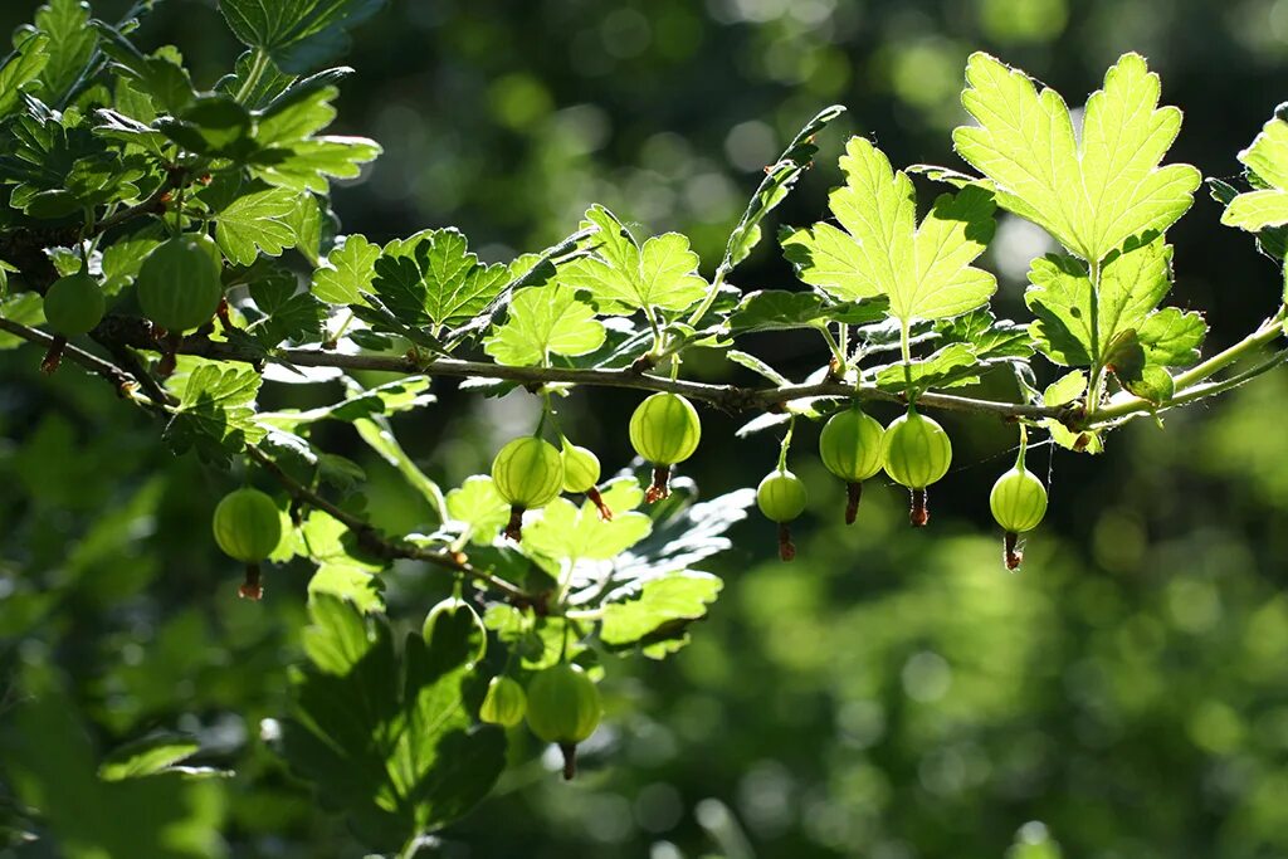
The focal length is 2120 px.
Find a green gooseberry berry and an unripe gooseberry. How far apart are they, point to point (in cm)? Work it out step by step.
Green gooseberry berry: pixel (852, 452), depth: about 36.2 cm
Unripe gooseberry: pixel (916, 458), depth: about 35.9 cm
Gap in the image plane: about 1.1 cm
Depth gap = 36.2 - 35.9 = 0.3 cm
Straight-line distance = sqrt(gap in the image plane^2 + depth gap^2) = sqrt(1.1^2 + 0.3^2) = 1.1 cm
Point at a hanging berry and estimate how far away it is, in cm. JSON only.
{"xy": [1018, 504], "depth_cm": 37.5}
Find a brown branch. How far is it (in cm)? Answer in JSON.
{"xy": [605, 381], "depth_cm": 36.2}
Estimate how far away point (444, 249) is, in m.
0.35
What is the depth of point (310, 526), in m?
0.40
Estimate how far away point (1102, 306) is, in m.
0.36
